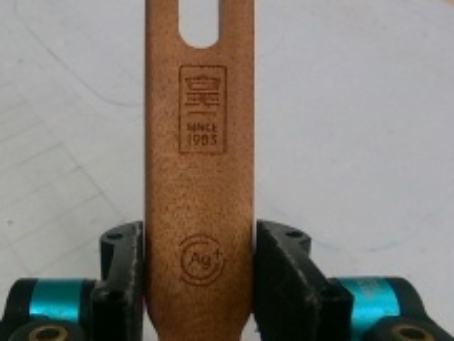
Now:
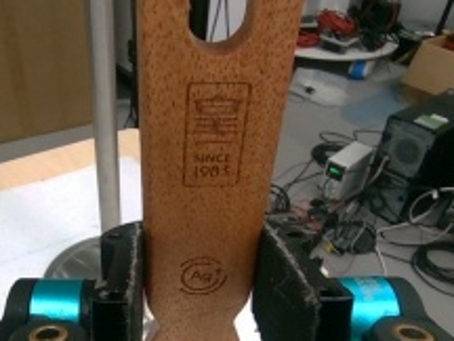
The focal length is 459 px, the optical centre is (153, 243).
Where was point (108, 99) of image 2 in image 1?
out of view
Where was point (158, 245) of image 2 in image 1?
moved
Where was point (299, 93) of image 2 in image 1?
out of view
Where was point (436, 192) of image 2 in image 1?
out of view
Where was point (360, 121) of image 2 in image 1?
out of view
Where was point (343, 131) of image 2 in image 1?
out of view
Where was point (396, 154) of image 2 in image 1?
out of view
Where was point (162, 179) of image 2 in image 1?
moved
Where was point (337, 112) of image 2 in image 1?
out of view
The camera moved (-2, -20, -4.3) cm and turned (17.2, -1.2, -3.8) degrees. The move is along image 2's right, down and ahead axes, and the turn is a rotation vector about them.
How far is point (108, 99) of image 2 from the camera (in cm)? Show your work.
In image 1: out of view, so can't triangulate
Estimated depth ≈ 34.3 cm
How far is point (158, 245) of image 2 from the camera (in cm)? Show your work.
In image 1: it moved, so can't triangulate
Estimated depth ≈ 9.4 cm
